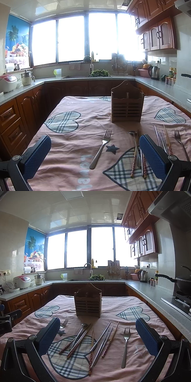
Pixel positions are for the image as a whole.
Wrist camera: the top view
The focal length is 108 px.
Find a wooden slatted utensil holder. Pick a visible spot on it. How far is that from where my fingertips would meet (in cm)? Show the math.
Where the fingertips would meet: pixel (94, 132), depth ≈ 13.1 cm
Wooden slatted utensil holder: pixel (127, 104), depth ≈ 45.0 cm
Ahead = object depth − fingertip depth = 45.0 − 13.1 = 31.9 cm
Right of the fingertips ≈ 14.4 cm
Down from the fingertips ≈ -3.5 cm
Total distance = √(ahead² + right² + down²) = √(31.9² + 14.4² + (-3.5)²) = 35.2 cm
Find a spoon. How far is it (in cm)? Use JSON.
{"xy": [134, 146], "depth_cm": 32.2}
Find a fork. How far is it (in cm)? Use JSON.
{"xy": [102, 148], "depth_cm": 32.4}
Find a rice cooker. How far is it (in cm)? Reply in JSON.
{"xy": [5, 82], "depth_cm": 88.0}
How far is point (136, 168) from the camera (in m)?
0.241
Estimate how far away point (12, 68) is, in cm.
134.4
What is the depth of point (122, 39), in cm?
195.2
